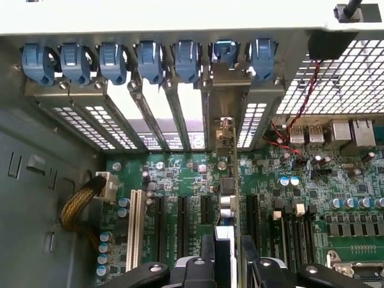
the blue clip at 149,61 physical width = 12 millimeters
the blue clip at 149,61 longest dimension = 22 millimeters
